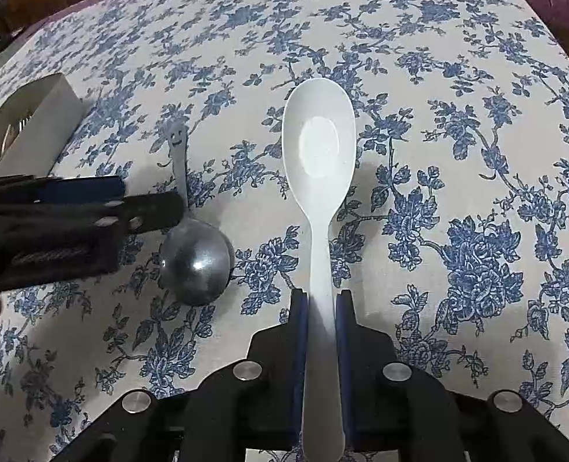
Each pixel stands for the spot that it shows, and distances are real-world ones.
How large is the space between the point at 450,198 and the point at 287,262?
0.103m

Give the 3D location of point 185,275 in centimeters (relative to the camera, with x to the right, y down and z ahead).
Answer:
(-5.7, 2.6, 20.1)

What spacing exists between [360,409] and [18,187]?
7.74 inches

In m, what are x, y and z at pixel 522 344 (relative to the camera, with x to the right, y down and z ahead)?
(0.116, 0.059, 0.143)

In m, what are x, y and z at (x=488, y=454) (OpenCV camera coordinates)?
(0.039, 0.046, 0.053)

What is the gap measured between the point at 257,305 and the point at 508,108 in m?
0.230

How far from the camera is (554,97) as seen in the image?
0.221m

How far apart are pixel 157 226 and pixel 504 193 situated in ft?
0.655

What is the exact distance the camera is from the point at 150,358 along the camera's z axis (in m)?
0.182

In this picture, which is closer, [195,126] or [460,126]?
[460,126]

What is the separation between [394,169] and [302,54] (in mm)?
165

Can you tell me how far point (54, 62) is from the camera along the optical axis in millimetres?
480

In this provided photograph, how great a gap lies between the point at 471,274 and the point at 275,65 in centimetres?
24.5

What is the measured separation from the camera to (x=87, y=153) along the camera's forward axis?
29.7cm

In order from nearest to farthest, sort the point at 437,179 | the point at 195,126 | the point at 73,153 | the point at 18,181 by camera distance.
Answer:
the point at 18,181, the point at 437,179, the point at 195,126, the point at 73,153

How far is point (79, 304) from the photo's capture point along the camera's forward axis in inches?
8.31

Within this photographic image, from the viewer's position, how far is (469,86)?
0.799 feet

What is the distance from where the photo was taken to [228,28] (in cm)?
36.9

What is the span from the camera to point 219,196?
0.232 m

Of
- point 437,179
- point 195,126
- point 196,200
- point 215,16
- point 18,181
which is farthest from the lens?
point 215,16

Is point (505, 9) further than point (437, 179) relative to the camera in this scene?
Yes

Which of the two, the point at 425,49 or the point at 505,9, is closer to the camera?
the point at 425,49

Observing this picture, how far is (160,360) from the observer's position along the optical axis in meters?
0.181
